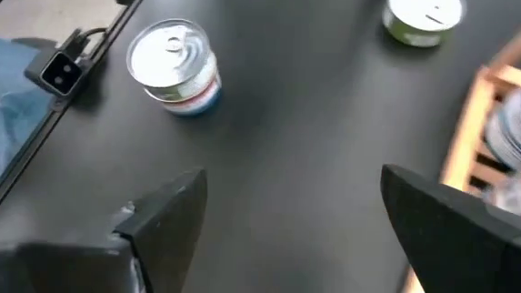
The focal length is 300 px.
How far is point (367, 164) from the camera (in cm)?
32.0
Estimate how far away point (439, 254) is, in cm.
7.5
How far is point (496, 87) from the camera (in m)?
0.32
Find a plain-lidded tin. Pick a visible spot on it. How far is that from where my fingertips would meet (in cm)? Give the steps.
Where the fingertips would meet: pixel (292, 178), depth ~ 10.9 cm
Plain-lidded tin: pixel (424, 12), depth ~ 35.5 cm
Forward = object depth - fingertip depth = 35.5 - 10.9 = 24.6 cm
Right of the fingertips ~ 18.3 cm
Down from the fingertips ~ -15.8 cm
Straight-line distance = sqrt(forward**2 + right**2 + down**2) = sqrt(24.6**2 + 18.3**2 + (-15.8)**2) = 34.5 cm
